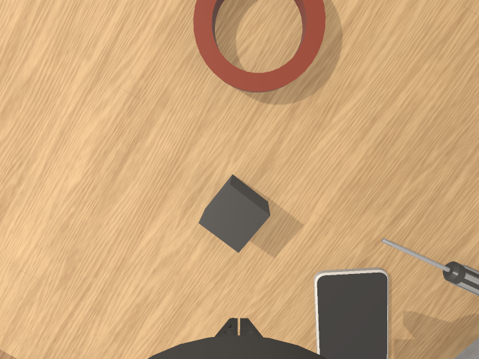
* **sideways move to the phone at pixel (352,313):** right by 11 cm
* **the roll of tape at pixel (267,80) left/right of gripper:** right
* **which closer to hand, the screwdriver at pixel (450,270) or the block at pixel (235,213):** the block
